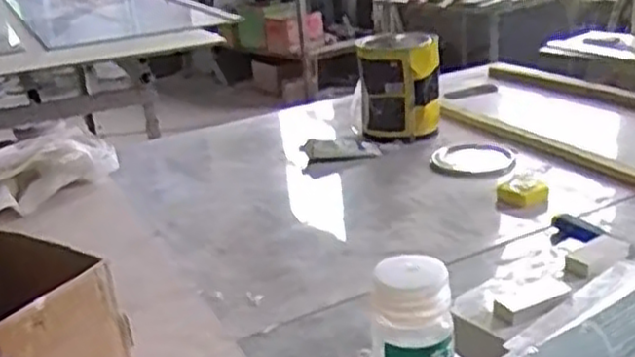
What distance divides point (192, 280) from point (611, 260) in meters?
0.470

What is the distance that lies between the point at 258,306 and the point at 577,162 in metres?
0.594

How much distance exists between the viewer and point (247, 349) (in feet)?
2.483

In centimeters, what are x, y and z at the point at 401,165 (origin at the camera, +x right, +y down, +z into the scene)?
(14.0, -2.2, 124.2)

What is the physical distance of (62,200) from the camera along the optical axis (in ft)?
3.533

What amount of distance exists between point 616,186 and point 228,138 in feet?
2.251

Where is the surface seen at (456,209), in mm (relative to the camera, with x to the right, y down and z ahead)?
(199, 44, 1073)

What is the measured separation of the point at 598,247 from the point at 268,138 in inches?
31.03

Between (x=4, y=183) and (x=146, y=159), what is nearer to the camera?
(x=4, y=183)

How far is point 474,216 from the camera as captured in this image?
41.20 inches

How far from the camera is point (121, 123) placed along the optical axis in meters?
2.796

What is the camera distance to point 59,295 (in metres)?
0.613

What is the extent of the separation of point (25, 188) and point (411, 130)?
0.637 m

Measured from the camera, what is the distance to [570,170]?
1142 mm

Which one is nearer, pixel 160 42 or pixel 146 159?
pixel 146 159

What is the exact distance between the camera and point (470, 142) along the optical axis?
1283mm

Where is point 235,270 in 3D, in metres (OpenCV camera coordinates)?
(-0.102, 0.114, 0.926)

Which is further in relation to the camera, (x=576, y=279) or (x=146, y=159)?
(x=146, y=159)

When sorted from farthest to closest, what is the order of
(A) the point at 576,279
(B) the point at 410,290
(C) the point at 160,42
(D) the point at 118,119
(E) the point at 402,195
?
(D) the point at 118,119, (C) the point at 160,42, (E) the point at 402,195, (A) the point at 576,279, (B) the point at 410,290

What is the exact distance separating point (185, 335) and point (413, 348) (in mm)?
391

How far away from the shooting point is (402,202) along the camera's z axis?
1113 millimetres

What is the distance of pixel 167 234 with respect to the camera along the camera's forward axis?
107.1 cm

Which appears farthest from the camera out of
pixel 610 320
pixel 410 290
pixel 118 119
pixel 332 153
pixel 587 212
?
pixel 118 119
